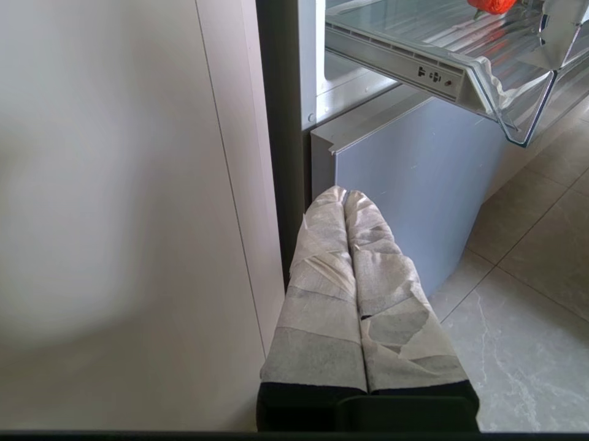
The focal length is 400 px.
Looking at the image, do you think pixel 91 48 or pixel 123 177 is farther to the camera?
pixel 123 177

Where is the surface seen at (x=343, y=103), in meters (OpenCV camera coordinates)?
(0.066, -0.159, 0.545)

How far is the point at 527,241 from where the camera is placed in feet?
4.605

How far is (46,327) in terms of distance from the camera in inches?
16.62

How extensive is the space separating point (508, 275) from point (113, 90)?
1.324 m

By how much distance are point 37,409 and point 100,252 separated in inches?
8.61

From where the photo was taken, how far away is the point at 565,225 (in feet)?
4.749

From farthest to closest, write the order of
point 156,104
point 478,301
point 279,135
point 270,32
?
point 478,301, point 279,135, point 270,32, point 156,104

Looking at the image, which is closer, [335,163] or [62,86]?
[62,86]

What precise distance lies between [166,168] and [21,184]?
129mm

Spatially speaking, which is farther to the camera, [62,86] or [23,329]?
[23,329]

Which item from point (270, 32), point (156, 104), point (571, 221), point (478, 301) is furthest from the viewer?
point (571, 221)

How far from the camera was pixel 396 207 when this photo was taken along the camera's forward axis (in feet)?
2.255

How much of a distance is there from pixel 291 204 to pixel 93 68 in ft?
1.124

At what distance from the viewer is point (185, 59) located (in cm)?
37.2

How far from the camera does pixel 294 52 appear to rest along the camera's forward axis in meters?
0.448

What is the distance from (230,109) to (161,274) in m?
0.217

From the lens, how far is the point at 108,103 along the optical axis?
0.345m

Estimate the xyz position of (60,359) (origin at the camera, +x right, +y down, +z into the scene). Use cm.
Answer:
(-26.4, 15.7, 45.6)

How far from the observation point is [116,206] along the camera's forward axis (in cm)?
40.2

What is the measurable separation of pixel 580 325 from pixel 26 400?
136.8 centimetres

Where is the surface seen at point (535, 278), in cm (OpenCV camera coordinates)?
(79.8, 19.2, 129.4)

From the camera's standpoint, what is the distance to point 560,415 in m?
0.994
